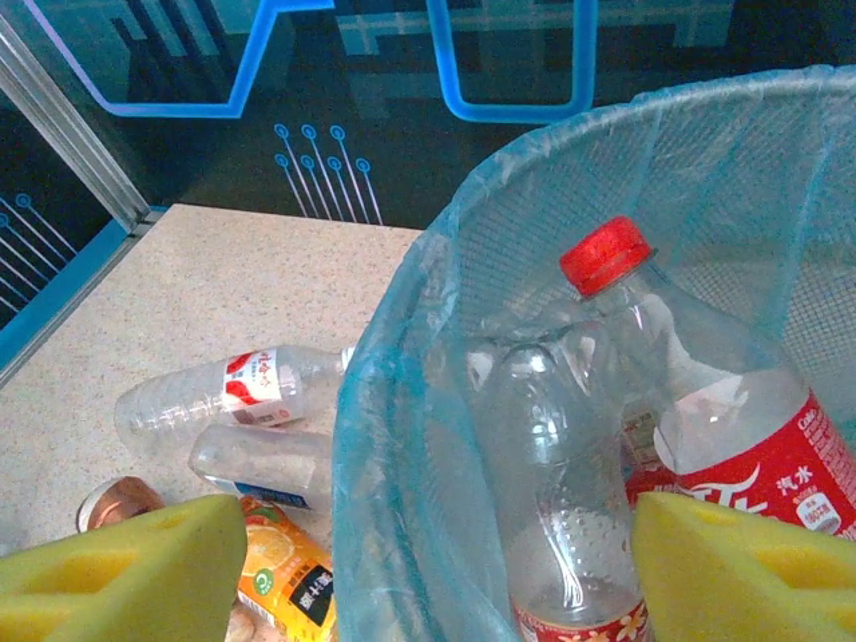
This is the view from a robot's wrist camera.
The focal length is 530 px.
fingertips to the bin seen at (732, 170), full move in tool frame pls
Right: 126mm; up: 34mm; forward: 159mm
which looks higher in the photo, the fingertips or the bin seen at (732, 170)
The bin seen at (732, 170)
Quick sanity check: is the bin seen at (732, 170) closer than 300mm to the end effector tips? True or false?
True
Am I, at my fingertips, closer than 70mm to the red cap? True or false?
False
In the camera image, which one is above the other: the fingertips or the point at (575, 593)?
The fingertips
